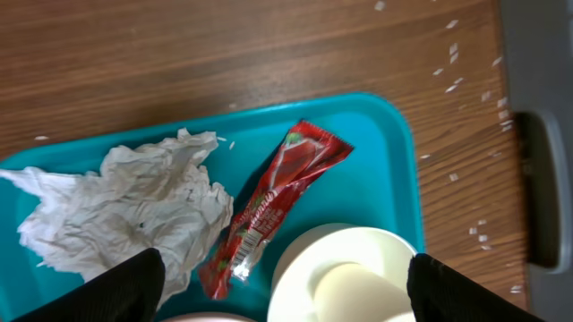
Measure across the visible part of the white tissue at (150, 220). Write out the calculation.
Actual size ≈ 13.2 cm
Endpoints: (30, 248), (232, 202)
Size in the image = √((232 − 30)² + (248 − 202)²) = 207 px
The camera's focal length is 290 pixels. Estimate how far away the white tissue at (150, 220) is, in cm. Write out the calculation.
Distance = focal length × actual size / size in the image = 290 × 13.2 / 207 = 18.5 cm
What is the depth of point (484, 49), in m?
0.252
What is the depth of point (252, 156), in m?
0.219
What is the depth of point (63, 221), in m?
0.187
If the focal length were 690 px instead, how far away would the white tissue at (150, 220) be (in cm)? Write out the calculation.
Distance = focal length × actual size / size in the image = 690 × 13.2 / 207 = 44.0 cm
